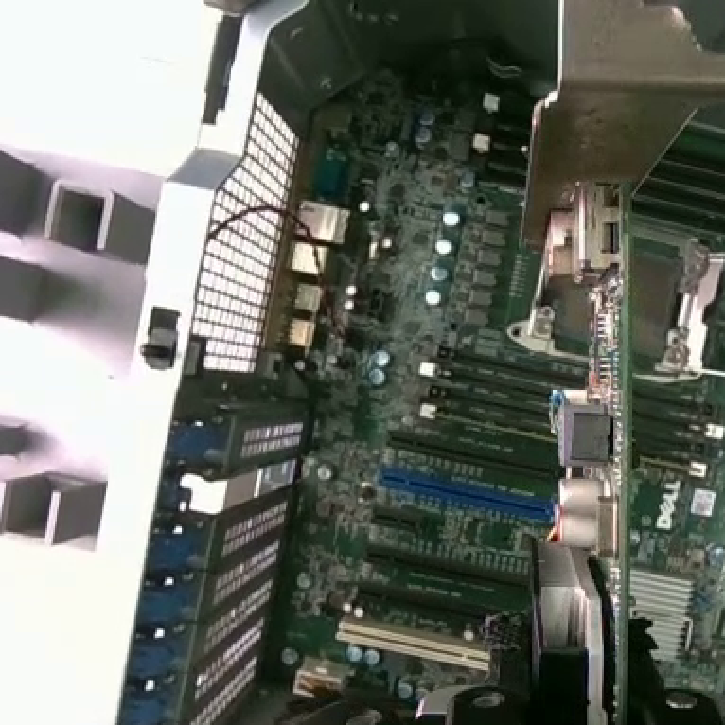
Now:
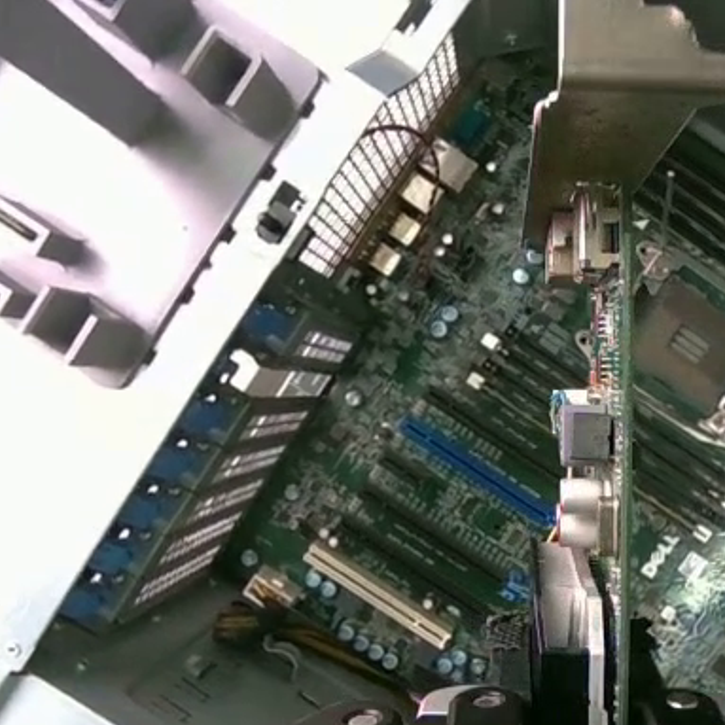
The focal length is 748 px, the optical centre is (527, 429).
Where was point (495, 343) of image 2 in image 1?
[433, 369]
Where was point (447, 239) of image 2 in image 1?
[351, 290]
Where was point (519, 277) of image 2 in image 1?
[432, 298]
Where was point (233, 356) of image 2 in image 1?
[183, 483]
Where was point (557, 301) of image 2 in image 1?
[477, 307]
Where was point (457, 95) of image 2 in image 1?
[304, 154]
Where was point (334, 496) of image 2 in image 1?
[344, 570]
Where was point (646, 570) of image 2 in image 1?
[661, 523]
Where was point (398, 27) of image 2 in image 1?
[206, 120]
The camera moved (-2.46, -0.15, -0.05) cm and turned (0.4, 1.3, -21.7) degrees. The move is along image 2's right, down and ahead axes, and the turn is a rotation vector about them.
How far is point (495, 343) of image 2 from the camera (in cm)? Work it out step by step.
Same point in image 1: (433, 369)
Lens distortion: small
Corrected for the turn = (433, 369) rotated by (-0.4, -1.3, 21.7) degrees = (444, 340)
Parallax in x = 444 - 495 = -51 px
Pixels from centre = 444 - 527 = -83 px
Depth = (focal length * move right - pixels from centre * move ahead) / parallax = (748 * (-2.46) - (-83) * (-0.05)) / (-51) = (-1840.08 - 4.15) / (-51) = -1844.23 / (-51) = 36.2 cm
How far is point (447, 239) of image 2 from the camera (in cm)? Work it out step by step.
Same point in image 1: (351, 290)
Lens distortion: small
Corrected for the turn = (351, 290) rotated by (-0.4, -1.3, 21.7) degrees = (397, 236)
Parallax in x = 397 - 447 = -50 px
Pixels from centre = 397 - 527 = -130 px
Depth = (focal length * move right - pixels from centre * move ahead) / parallax = (748 * (-2.46) - (-130) * (-0.05)) / (-50) = (-1840.08 - 6.5) / (-50) = -1846.58 / (-50) = 36.9 cm
